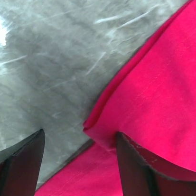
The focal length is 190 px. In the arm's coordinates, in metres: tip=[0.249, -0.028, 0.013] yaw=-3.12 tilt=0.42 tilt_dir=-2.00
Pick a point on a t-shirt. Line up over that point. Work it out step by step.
T-shirt: pixel (173, 102)
Spot straight below the gripper: (78, 130)
Gap right in the picture ≈ 0.078 m
Gap up in the picture ≈ 0.021 m
Picture right, in the arm's axes = (cos(yaw), sin(yaw)) = (cos(-3.12), sin(-3.12)) = (-1.000, -0.022)
Picture up, in the arm's axes = (-sin(yaw), cos(yaw)) = (0.022, -1.000)
Move = gap right × picture right + gap up × picture up = 0.078 × (-1.000, -0.022) + 0.021 × (0.022, -1.000) = (-0.078, -0.023) m
Target = tip + move = (0.249, -0.028) + (-0.078, -0.023) = (0.171, -0.051) m
Length of the move = √((-0.078)² + (-0.023)²) = 0.081 m
Lined up to begin with (within 0.02 m)? 0.081 ≥ 0.02, so no
